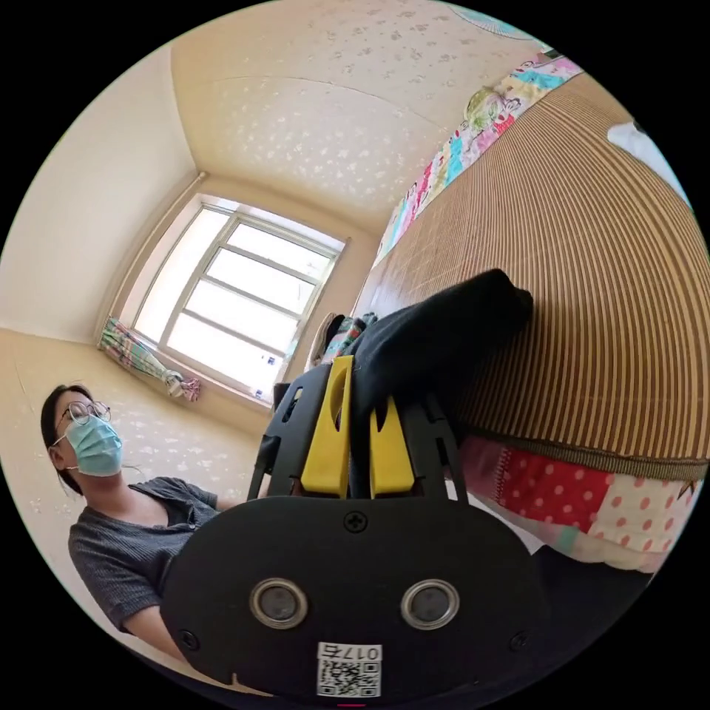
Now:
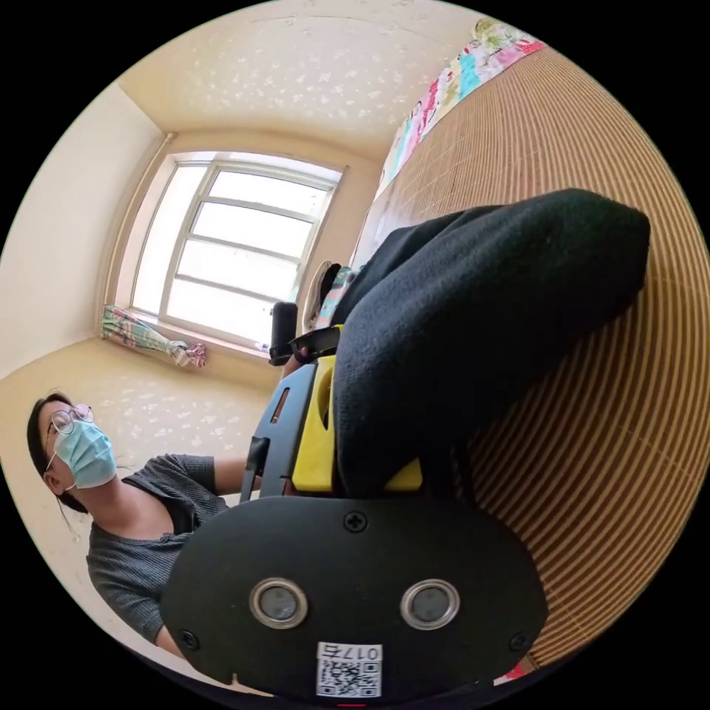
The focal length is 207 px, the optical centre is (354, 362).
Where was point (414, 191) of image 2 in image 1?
[407, 260]
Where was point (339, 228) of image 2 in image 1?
[338, 291]
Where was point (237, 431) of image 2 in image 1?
[224, 467]
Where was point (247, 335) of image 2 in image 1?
[243, 380]
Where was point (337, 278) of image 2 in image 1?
[342, 326]
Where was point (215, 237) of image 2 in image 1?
[227, 282]
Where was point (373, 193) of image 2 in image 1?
[371, 262]
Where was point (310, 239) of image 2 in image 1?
[312, 299]
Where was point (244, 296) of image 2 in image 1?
[245, 342]
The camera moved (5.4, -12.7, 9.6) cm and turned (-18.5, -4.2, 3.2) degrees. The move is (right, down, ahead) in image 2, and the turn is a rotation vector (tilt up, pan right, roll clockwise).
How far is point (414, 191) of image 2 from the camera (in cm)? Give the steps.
Same point in image 1: (407, 260)
Lens distortion: too large to triangulate
Depth by eye ≈ 45.1 cm
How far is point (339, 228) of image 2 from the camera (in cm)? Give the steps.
Same point in image 1: (338, 291)
Lens distortion: too large to triangulate
Depth by eye ≈ 149.9 cm
